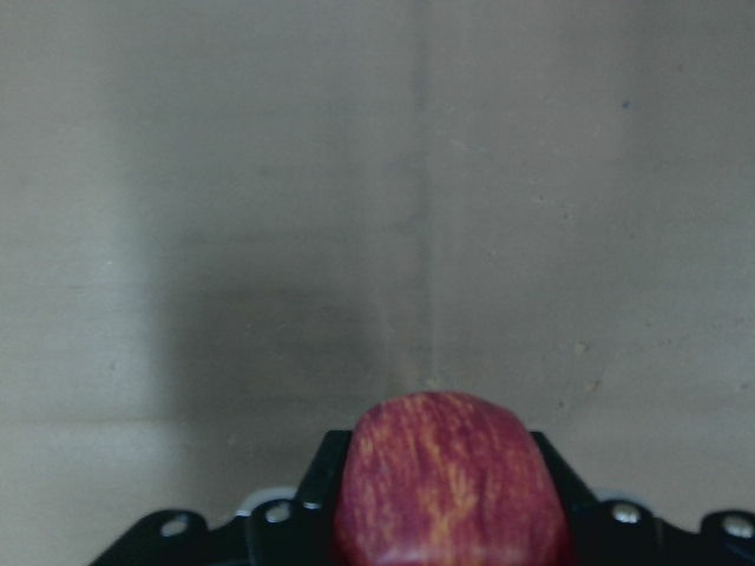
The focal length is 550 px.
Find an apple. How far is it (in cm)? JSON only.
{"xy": [446, 484], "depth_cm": 10.2}
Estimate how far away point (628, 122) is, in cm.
15.3
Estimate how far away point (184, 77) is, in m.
0.156
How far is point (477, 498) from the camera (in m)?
0.100
